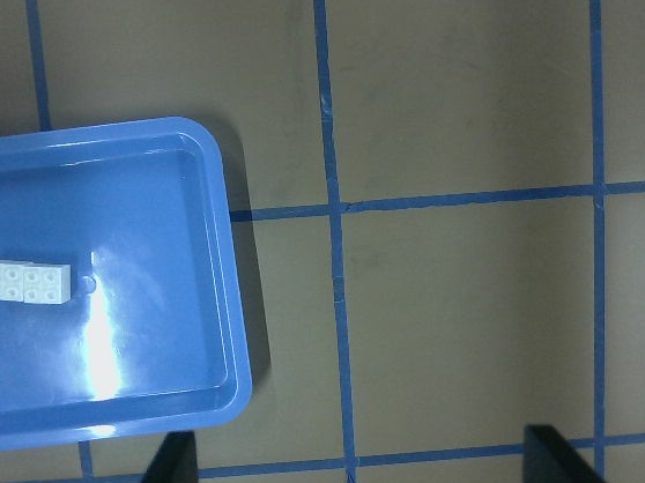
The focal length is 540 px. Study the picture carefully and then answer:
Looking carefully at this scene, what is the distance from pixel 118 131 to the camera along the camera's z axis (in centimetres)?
44.0

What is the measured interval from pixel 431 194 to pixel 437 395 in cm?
18.8

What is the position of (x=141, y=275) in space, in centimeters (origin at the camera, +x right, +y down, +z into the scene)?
(-16.3, 3.1, 48.2)

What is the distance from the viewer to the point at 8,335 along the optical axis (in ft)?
1.59

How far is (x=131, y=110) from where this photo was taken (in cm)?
46.8

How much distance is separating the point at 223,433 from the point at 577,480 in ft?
1.42

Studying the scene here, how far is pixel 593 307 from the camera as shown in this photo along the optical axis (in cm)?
50.0

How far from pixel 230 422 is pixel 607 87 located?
45.6 centimetres

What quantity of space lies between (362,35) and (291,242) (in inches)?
7.49

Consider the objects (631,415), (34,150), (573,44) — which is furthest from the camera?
(631,415)

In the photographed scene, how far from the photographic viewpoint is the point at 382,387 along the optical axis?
0.50 metres

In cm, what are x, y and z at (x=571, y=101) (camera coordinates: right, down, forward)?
(22.0, -12.4, 47.9)

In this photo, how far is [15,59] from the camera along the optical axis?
461mm

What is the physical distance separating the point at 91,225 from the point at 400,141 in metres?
0.28

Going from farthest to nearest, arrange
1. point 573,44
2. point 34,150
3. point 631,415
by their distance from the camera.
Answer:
point 631,415 → point 573,44 → point 34,150

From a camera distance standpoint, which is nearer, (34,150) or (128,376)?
(34,150)

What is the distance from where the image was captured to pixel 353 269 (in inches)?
19.25

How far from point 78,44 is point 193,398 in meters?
0.33

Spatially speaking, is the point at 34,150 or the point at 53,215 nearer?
the point at 34,150

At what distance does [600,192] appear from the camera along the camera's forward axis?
1.602 ft

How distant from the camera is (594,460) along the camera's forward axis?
51.6 centimetres

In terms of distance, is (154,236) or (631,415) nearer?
(154,236)

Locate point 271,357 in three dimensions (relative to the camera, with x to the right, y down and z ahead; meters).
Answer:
(-0.047, 0.107, 0.495)
